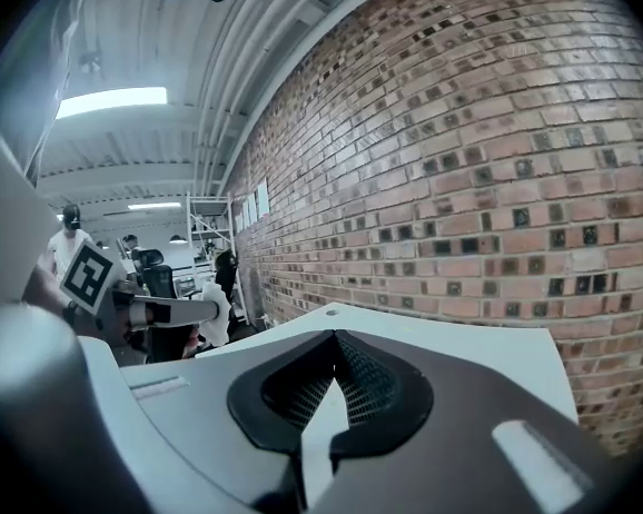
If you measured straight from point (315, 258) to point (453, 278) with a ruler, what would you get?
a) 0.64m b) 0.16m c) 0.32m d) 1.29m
a
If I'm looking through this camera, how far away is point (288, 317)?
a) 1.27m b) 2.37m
a
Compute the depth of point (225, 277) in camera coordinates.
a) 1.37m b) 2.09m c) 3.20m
a
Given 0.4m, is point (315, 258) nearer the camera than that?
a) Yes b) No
b
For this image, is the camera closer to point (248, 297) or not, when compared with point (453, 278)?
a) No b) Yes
a
